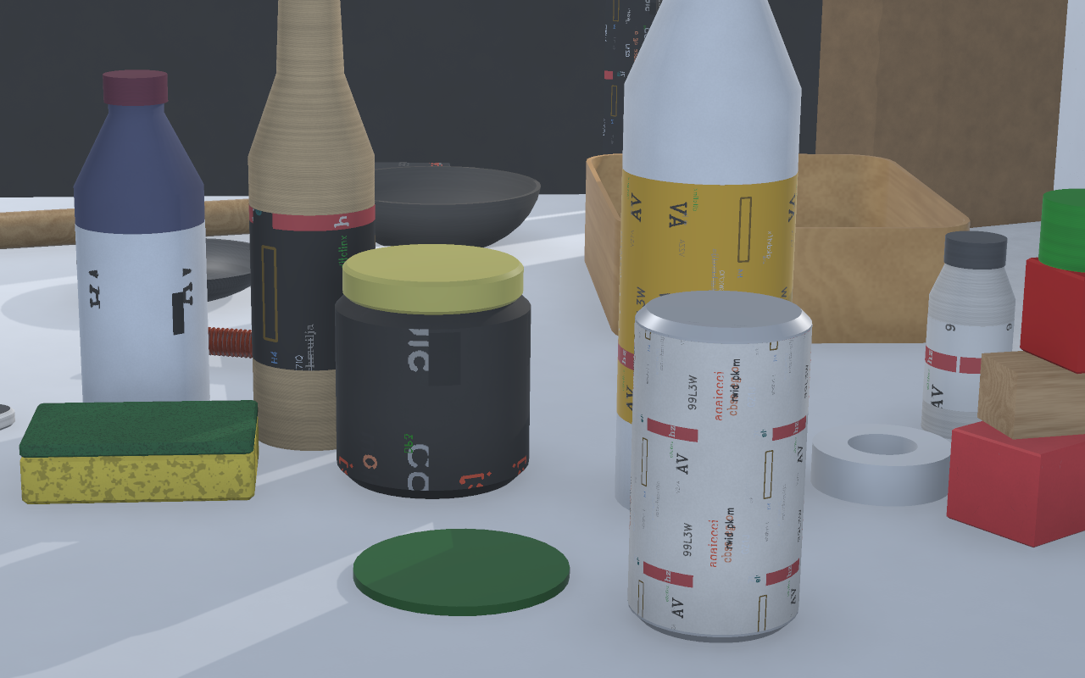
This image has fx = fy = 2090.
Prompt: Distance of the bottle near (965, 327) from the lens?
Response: approx. 102.0 cm

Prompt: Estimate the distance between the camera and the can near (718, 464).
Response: approx. 76.3 cm

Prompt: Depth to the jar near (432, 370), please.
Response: approx. 91.7 cm

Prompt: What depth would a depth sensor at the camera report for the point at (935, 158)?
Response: approx. 568.2 cm

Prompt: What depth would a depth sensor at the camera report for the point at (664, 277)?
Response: approx. 88.9 cm

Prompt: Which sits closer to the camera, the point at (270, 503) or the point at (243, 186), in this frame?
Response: the point at (270, 503)

